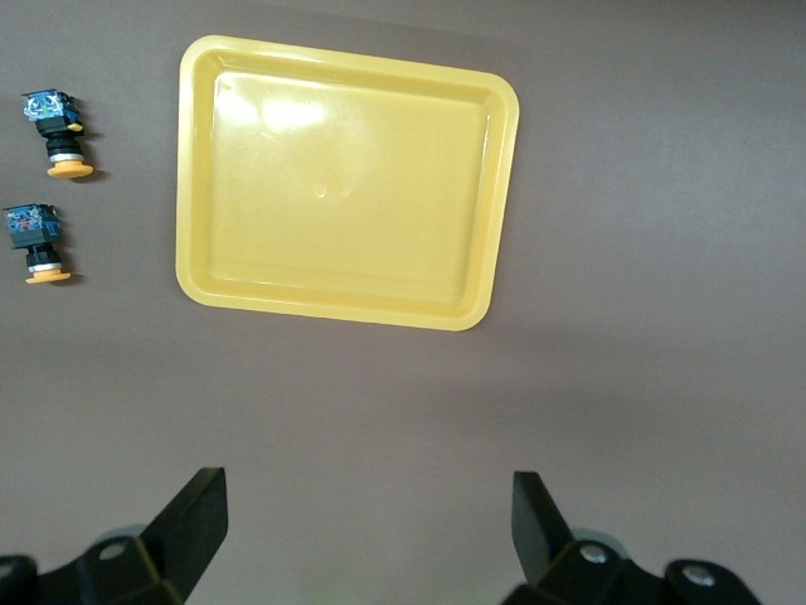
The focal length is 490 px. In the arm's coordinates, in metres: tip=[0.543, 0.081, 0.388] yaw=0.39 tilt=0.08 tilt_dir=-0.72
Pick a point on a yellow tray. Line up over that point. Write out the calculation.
Yellow tray: pixel (345, 177)
Spot straight below the gripper: (381, 293)
Gap right in the picture ≈ -0.036 m
Gap up in the picture ≈ 0.127 m
Picture right, in the arm's axes = (cos(yaw), sin(yaw)) = (cos(0.39), sin(0.39)) = (0.925, 0.380)
Picture up, in the arm's axes = (-sin(yaw), cos(yaw)) = (-0.380, 0.925)
Move = gap right × picture right + gap up × picture up = -0.036 × (0.925, 0.380) + 0.127 × (-0.380, 0.925) = (-0.082, 0.104) m
New position = tip + move = (0.543, 0.081) + (-0.082, 0.104) = (0.461, 0.185) m
Length of the move = √((-0.082)² + 0.104²) = 0.132 m
Lined up already (within 0.02 m)? 0.132 ≥ 0.02, so no
